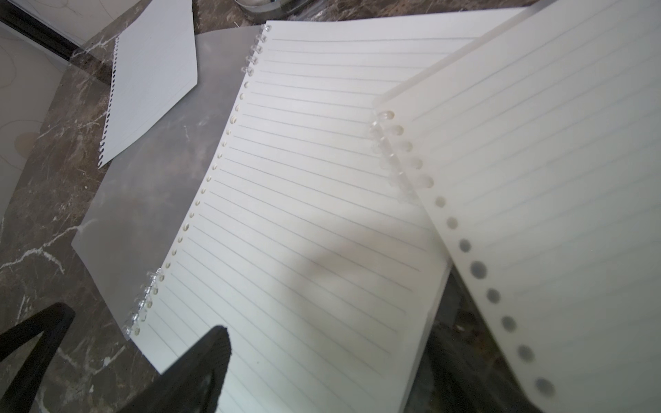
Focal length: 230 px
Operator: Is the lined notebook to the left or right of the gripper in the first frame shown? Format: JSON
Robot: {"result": "right"}
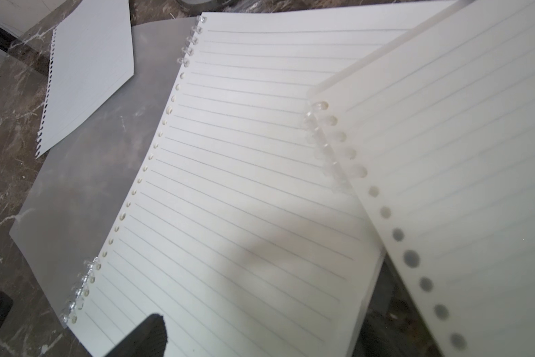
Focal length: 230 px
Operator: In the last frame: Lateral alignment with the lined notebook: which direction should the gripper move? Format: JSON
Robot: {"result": "right"}
